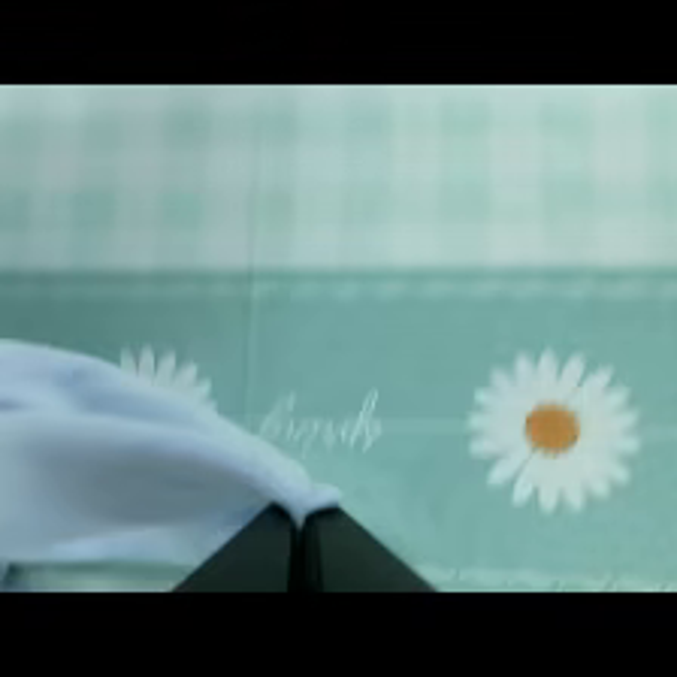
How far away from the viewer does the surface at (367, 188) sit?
22.4 inches

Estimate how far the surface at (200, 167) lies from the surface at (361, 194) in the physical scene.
5.5 inches

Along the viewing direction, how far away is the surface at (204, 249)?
22.9 inches

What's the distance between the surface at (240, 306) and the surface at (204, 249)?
2.4 inches

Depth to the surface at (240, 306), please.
22.3 inches

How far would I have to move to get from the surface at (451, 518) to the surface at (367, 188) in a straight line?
10.7 inches

